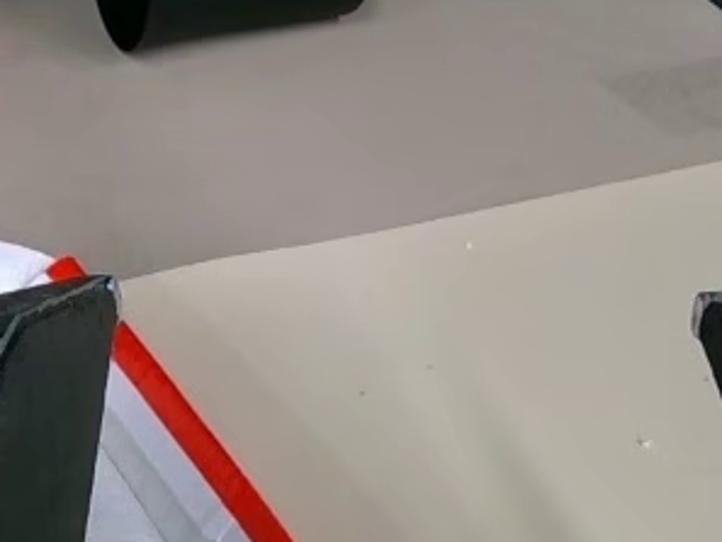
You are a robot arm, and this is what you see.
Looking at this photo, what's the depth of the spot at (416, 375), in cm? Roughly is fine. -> 27 centimeters.
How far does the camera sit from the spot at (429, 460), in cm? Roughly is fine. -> 24 centimeters.
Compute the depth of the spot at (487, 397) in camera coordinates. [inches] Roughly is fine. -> 10 inches.
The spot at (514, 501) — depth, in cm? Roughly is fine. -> 23 centimeters.
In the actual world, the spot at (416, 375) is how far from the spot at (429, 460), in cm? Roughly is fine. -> 3 centimeters.
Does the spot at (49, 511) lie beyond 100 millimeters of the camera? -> Nope.
